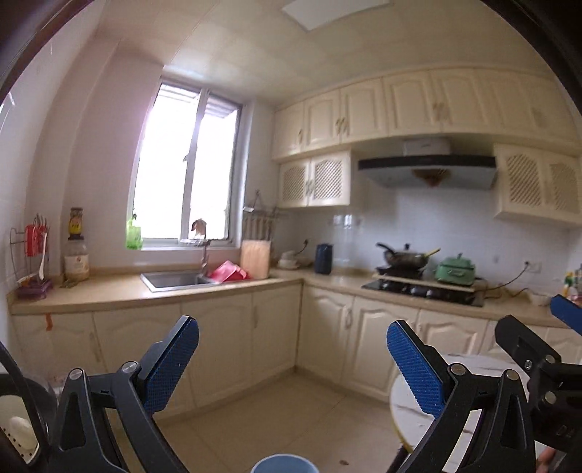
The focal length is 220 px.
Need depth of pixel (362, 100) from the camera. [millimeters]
That's 1041 millimeters.
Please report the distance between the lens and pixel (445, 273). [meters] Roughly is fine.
Its depth is about 0.77 meters.
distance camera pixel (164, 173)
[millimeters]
Roughly 1126 millimeters from the viewpoint.
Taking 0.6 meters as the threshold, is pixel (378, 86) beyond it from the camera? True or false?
true
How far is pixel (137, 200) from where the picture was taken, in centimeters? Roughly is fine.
I'd say 103 centimeters.
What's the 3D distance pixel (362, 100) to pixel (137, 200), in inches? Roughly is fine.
~53 inches
